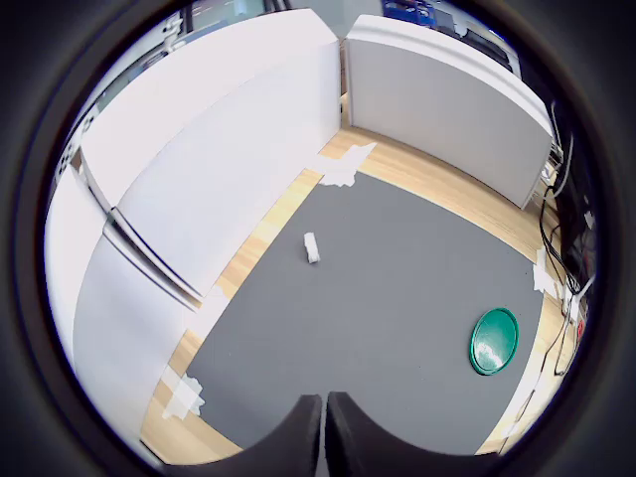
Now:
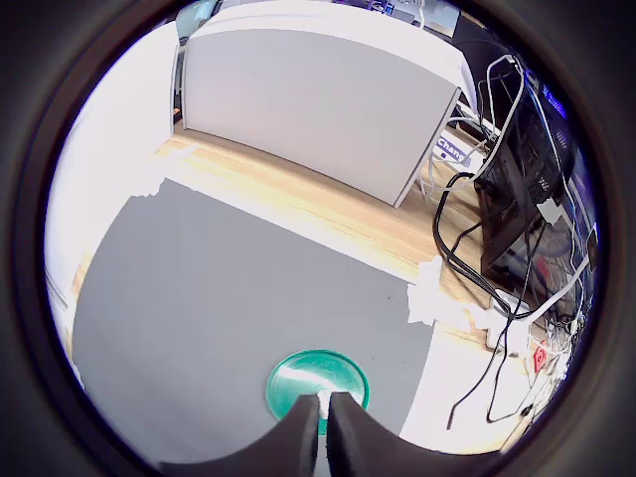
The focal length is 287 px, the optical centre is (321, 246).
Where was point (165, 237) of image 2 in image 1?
[377, 224]
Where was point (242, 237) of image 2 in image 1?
[444, 227]
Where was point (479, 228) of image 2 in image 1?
[559, 226]
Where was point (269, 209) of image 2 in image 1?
[456, 206]
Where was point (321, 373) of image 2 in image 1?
[497, 325]
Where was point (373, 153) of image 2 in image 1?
[512, 171]
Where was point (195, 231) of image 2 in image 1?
[405, 220]
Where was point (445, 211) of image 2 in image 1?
[544, 213]
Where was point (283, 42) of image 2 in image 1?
[454, 75]
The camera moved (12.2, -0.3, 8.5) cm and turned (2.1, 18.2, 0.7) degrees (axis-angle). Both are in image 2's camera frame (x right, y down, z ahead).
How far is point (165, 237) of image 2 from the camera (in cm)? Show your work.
Match in image 1: (377, 224)
Lens distortion: too large to triangulate
Estimated depth ≈ 25.2 cm
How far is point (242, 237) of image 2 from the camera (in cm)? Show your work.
Match in image 1: (444, 227)
Lens distortion: too large to triangulate
Estimated depth ≈ 27.1 cm
